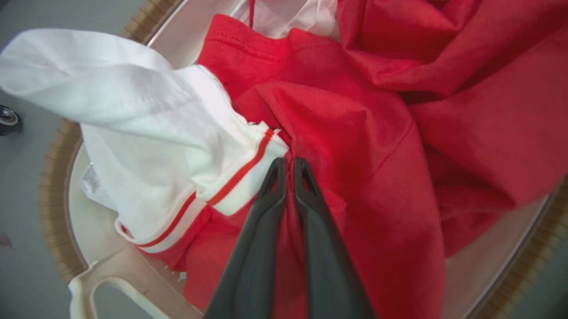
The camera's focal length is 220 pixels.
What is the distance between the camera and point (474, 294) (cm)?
11.6cm

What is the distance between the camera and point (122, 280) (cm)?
11.8cm

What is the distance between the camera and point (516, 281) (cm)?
10.5cm

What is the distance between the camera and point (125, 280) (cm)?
11.9cm

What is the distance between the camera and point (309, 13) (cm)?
14.0cm

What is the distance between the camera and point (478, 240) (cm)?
13.2cm

